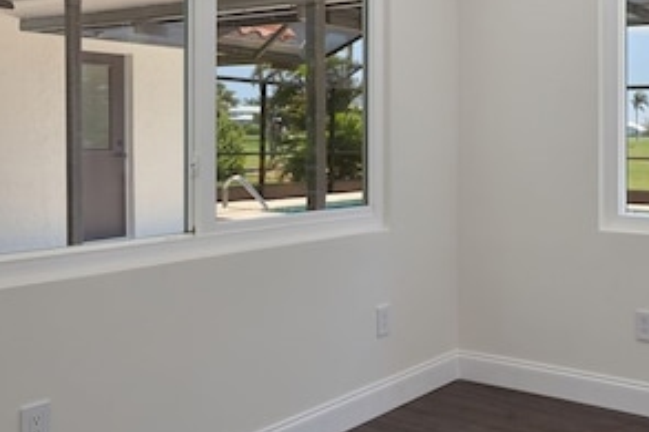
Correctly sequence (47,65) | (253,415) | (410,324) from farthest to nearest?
(410,324) → (253,415) → (47,65)

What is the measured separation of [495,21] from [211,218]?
180cm

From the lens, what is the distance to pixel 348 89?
3541mm

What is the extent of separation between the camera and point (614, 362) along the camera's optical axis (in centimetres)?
350

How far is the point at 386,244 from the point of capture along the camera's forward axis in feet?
12.0

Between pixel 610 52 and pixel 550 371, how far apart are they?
62.5 inches

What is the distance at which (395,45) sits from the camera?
142 inches

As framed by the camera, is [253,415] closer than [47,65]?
No

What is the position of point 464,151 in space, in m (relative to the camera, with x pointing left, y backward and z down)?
(-0.74, -3.98, -0.34)

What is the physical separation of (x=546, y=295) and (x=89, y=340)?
2.11m

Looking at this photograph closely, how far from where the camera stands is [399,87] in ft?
12.0

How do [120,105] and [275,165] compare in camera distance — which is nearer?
[120,105]

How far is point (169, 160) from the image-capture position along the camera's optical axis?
2.90m

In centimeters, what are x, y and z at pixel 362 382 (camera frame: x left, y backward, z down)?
(-19, -356, 74)

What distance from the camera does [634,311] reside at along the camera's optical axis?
3.41 m

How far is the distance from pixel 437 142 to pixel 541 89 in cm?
60

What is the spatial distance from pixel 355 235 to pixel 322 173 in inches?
12.5

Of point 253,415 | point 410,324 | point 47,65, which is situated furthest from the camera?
point 410,324

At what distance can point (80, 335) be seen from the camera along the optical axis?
2.59m

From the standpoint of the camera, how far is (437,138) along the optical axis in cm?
389

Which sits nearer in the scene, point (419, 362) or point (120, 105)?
point (120, 105)

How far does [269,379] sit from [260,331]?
0.66 feet

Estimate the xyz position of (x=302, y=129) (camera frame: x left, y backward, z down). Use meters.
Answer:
(0.09, -3.37, -0.38)
